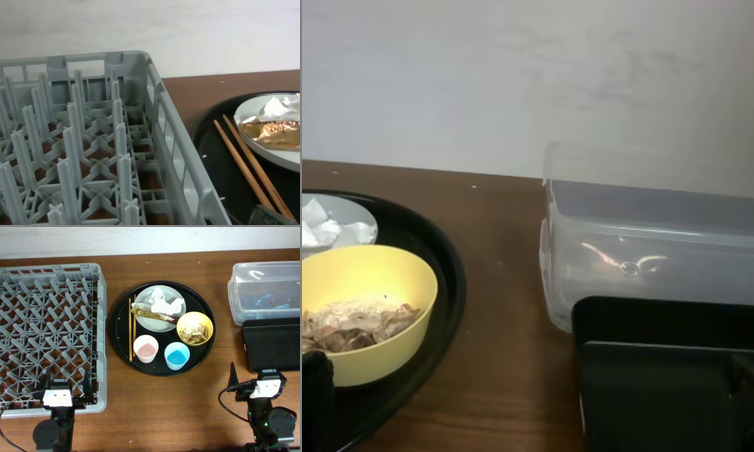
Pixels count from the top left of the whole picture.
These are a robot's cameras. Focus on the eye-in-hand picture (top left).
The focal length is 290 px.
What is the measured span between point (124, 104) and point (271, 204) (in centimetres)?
26.8

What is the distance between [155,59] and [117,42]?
0.09m

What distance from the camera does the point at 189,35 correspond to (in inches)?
23.63

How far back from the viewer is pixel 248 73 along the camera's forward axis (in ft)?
2.14

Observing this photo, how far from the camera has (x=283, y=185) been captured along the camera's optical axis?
0.35 metres

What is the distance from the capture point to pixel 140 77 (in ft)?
1.58

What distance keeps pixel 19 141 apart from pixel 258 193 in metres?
0.26

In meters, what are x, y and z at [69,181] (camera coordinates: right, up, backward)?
(-0.071, -0.060, -0.244)

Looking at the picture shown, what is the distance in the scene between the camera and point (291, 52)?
64.9 cm

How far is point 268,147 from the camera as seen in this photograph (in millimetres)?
392

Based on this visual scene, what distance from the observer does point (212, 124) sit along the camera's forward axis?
0.45 metres

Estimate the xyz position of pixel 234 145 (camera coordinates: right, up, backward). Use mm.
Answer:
(113, -46, -410)

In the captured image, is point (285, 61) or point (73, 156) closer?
point (73, 156)

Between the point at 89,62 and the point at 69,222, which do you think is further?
the point at 89,62

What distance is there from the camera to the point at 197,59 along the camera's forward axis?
2.057 feet

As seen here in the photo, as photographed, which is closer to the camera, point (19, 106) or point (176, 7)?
point (19, 106)

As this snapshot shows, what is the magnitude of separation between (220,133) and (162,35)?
0.26 metres
